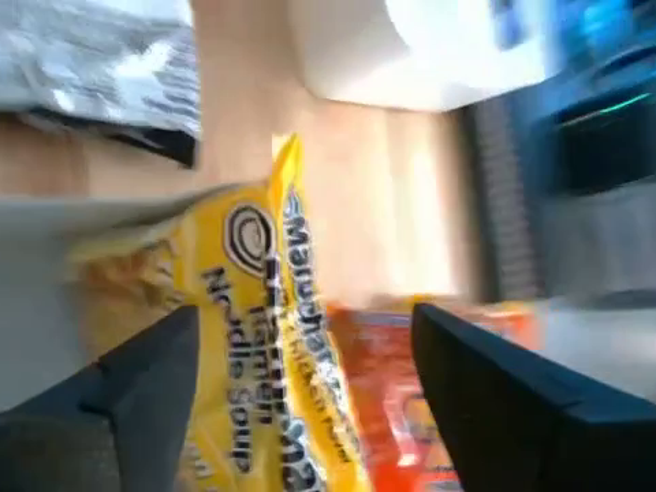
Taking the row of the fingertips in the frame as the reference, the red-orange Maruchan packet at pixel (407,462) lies below it.
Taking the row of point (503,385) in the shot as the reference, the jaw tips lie above it.
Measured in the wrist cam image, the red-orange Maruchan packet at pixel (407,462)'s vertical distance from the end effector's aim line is 13.5cm down.
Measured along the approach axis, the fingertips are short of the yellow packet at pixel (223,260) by 4.1cm.
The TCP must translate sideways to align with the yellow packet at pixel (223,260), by 2.7cm to the left.
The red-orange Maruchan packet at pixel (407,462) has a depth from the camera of 23.4cm.
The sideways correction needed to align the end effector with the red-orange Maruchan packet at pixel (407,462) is 6.2cm to the right.
